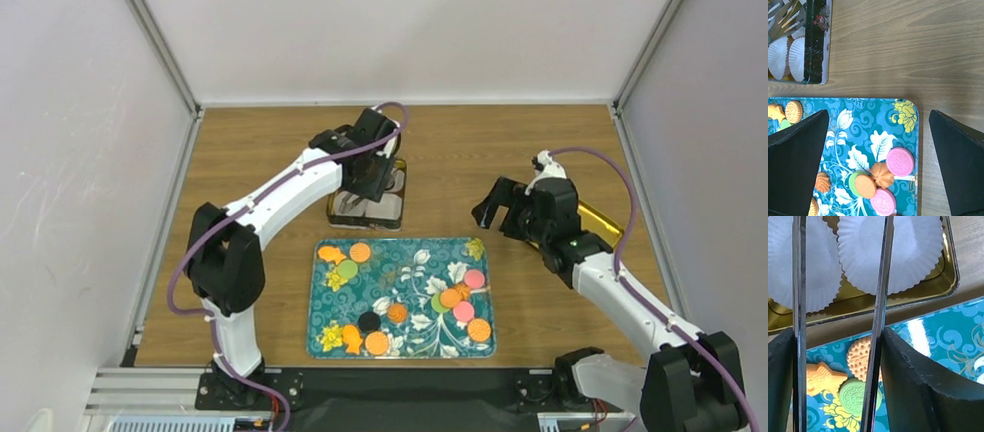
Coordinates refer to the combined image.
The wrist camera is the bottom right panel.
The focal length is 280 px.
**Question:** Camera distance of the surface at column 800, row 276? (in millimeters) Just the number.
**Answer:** 155

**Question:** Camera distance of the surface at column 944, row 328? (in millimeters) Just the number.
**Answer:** 276

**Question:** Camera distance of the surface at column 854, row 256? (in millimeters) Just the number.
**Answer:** 226

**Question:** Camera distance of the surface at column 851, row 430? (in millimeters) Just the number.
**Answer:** 328

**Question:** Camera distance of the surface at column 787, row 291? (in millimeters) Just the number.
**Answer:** 239

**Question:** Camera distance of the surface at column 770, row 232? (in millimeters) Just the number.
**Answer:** 217

